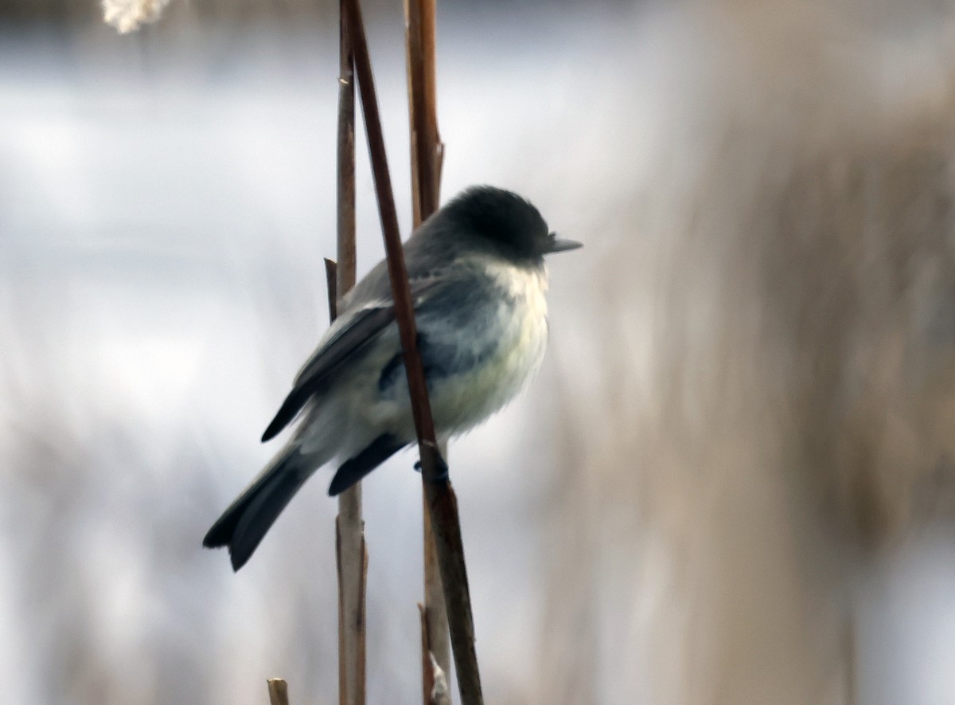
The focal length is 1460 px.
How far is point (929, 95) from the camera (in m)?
0.624
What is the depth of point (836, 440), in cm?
62.3
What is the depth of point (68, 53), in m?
0.668
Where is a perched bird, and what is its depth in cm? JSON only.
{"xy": [454, 350], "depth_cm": 45.7}
